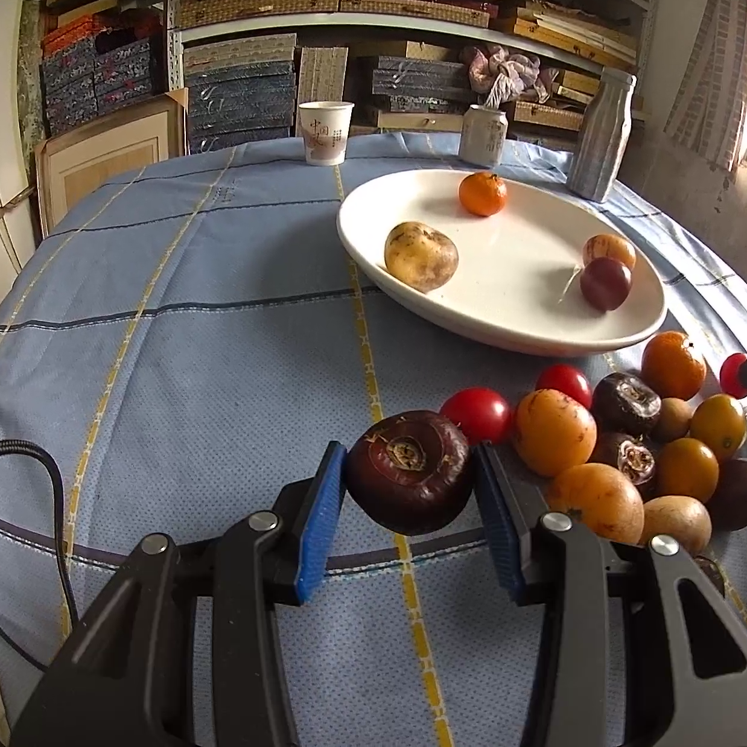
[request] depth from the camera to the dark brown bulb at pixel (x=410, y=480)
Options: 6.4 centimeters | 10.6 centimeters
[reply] 10.6 centimeters
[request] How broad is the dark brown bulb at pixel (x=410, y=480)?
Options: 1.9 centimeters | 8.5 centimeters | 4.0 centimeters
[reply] 4.0 centimeters
